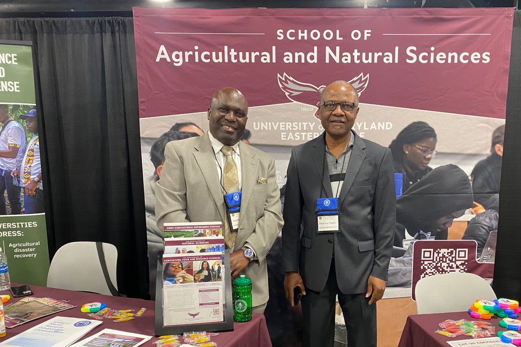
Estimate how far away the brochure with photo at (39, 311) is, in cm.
181.5
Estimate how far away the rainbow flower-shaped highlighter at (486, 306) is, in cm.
187.8
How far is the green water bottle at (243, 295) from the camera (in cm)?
167.6
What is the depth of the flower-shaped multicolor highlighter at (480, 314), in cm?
182.2
